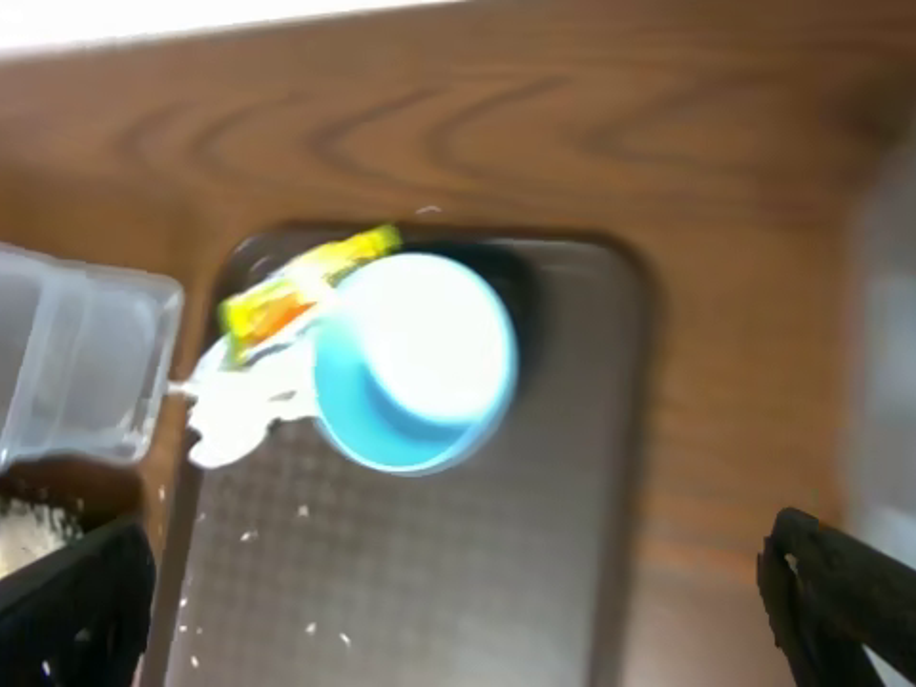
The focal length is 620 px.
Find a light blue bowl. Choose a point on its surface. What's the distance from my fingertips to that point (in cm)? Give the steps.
Where the fingertips would meet: at (445, 568), depth ≈ 9.5 cm
Light blue bowl: at (403, 426), depth ≈ 37.7 cm
Ahead = object depth - fingertip depth = 37.7 - 9.5 = 28.2 cm
Right of the fingertips ≈ -2.6 cm
Down from the fingertips ≈ 1.7 cm
Straight-line distance = √(ahead² + right² + down²) = √(28.2² + (-2.6)² + 1.7²) = 28.4 cm
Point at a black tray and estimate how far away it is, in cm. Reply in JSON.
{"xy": [352, 575], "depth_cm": 37.9}
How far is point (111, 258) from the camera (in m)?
0.504
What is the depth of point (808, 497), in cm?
30.4
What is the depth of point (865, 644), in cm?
7.3
